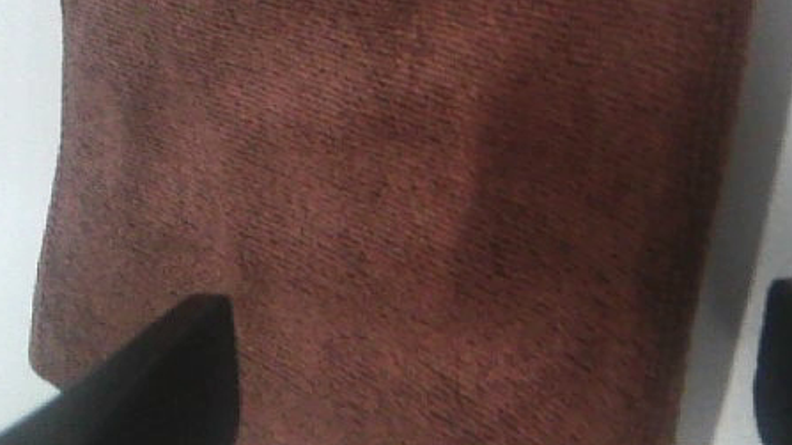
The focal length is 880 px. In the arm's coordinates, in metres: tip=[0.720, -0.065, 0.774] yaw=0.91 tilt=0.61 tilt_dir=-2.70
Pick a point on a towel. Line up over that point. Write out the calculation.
Towel: at (403, 135)
Going straight down, the gripper lands at: (573, 302)
Error right in the image ~ -0.035 m
Error up in the image ~ 0.024 m
Image right, in the arm's axes = (cos(yaw), sin(yaw)) = (cos(0.91), sin(0.91)) = (0.614, 0.790)
Image up, in the arm's axes = (-sin(yaw), cos(yaw)) = (-0.790, 0.614)
Move = error right * image right + error up * image up = -0.035 * (0.614, 0.790) + 0.024 * (-0.790, 0.614) = (-0.040, -0.013) m
New position = tip + move = (0.720, -0.065) + (-0.040, -0.013) = (0.680, -0.078) m
Distance to move = sqrt((-0.040)**2 + (-0.013)**2) = 0.042 m
Lined up before the move (within 0.02 m)? 0.042 >= 0.02, so no
